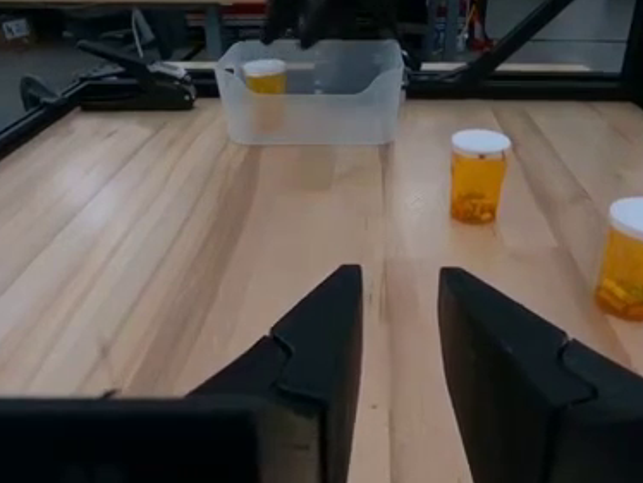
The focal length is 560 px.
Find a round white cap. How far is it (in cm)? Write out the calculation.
Position in the image: (477, 143)
Opposite edges: (453, 142), (509, 142)
Size in pixels = 509 − 453 = 56 px
Real size ≈ 4.4 cm
Distance = focal length × real size / size in pixels = 560 × 4.4 / 56 = 44.0 cm
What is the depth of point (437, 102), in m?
0.735
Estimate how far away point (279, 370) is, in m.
0.066
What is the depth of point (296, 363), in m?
0.068
